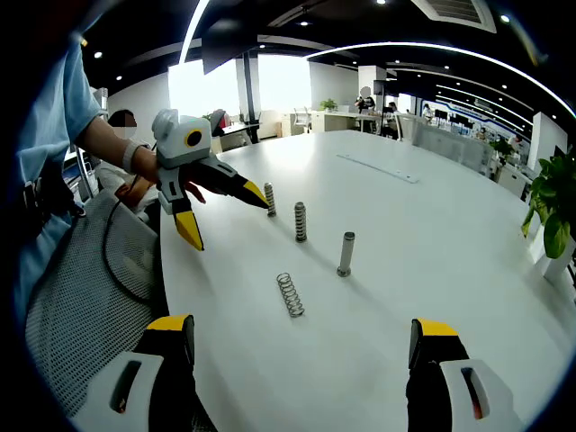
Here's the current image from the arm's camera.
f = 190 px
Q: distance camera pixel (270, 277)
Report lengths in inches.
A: 8.9 in
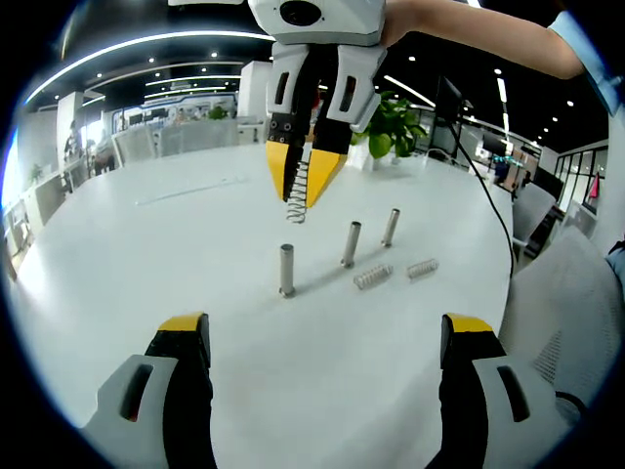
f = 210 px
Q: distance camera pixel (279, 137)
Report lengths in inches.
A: 5.4 in
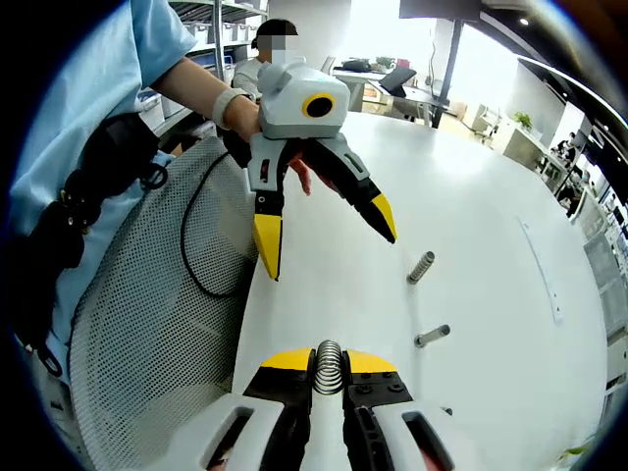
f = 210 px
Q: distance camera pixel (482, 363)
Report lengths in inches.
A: 7.3 in
